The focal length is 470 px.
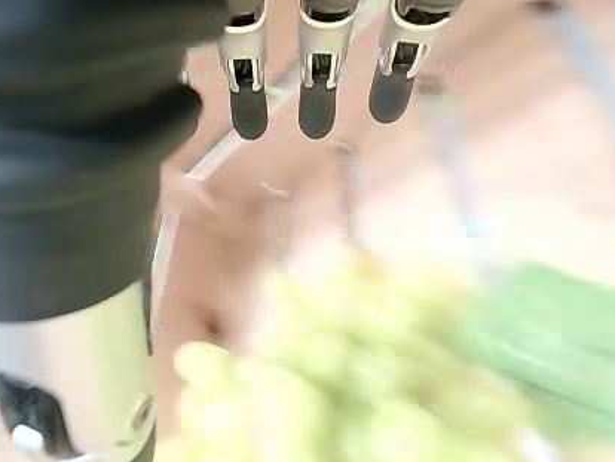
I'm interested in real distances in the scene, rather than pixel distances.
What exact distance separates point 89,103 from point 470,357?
18.4 centimetres

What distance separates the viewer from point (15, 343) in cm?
6.2

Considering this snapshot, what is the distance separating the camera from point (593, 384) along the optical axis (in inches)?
9.78

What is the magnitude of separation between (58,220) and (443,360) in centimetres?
15.4

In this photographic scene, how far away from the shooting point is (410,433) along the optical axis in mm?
140

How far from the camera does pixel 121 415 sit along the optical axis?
0.07 meters

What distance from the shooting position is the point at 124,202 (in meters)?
0.06

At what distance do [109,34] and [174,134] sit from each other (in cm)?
1.6

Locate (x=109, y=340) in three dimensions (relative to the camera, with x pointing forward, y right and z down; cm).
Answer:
(6.8, -3.0, 1.7)

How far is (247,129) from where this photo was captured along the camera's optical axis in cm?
18.8

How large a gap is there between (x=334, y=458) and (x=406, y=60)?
12.9 centimetres

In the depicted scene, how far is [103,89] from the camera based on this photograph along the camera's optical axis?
0.05m

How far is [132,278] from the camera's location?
6.7 centimetres

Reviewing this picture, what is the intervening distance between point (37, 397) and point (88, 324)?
0.051 ft

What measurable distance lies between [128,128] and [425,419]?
12.7 centimetres

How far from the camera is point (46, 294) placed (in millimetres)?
59

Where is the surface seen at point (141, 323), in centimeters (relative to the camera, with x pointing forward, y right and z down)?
(7.4, -2.7, 1.5)

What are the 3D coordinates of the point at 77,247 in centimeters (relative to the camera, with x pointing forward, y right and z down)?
(5.8, -3.0, 0.2)
